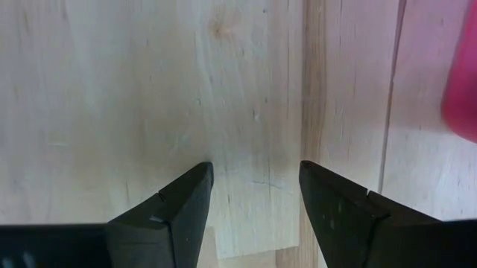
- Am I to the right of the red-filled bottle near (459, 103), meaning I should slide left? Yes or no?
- No
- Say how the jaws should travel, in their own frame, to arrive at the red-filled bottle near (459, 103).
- 9.4 centimeters right / 3.0 centimeters up / 1.6 centimeters forward
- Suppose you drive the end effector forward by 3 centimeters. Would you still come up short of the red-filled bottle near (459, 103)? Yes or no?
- No
